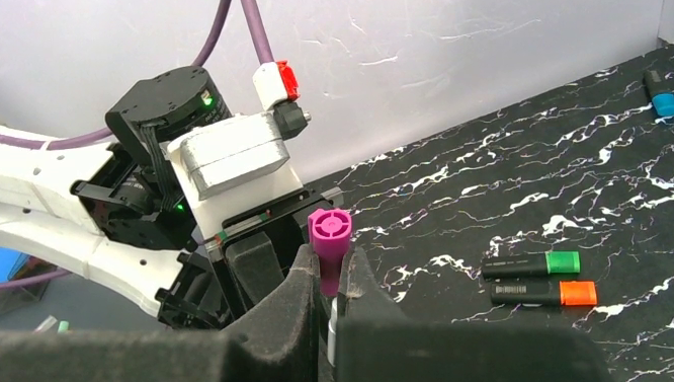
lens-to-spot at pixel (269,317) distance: 8.4 cm
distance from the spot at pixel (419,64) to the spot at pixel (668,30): 42.9 cm
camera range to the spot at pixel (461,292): 51.0 cm
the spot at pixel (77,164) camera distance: 34.4 cm
